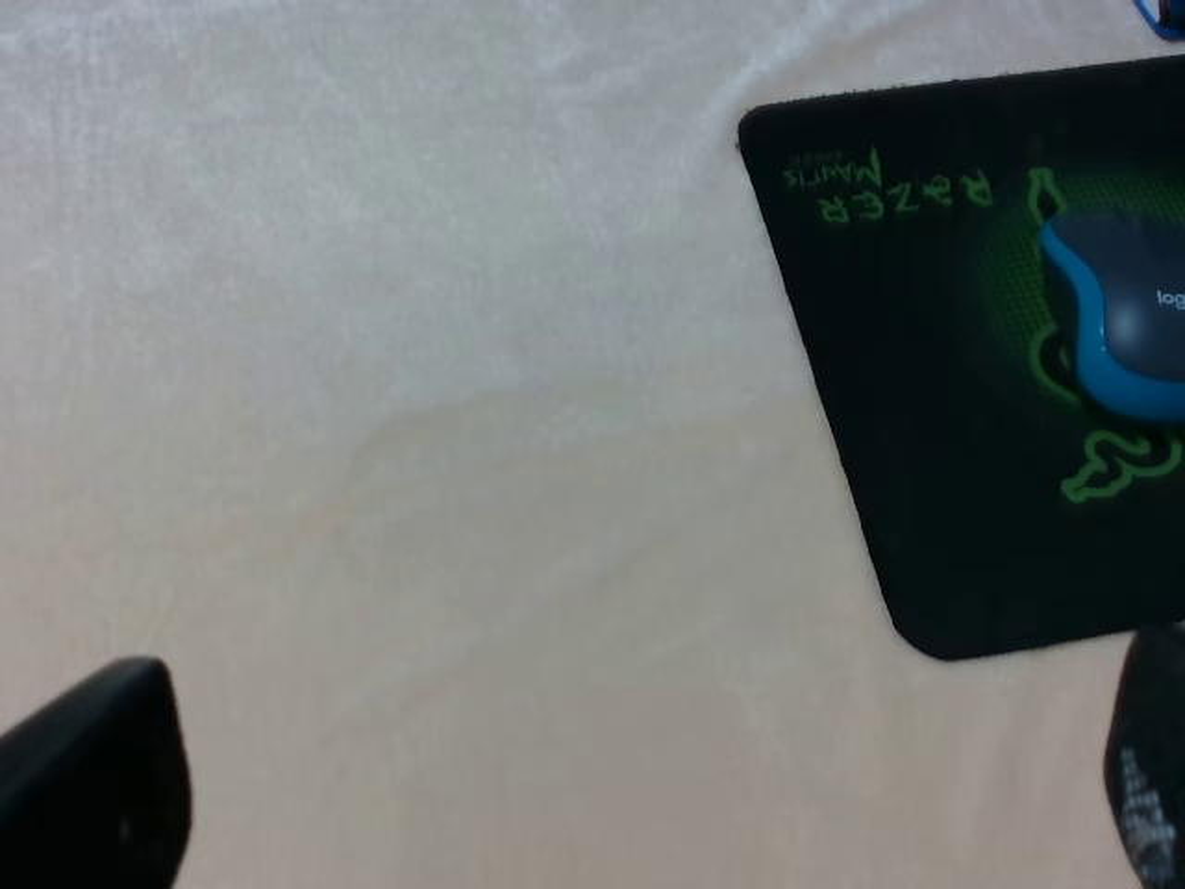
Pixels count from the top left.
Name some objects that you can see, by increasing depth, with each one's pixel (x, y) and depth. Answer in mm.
- black mouse pad: [998, 512], 384 mm
- blue computer mouse: [1115, 280], 392 mm

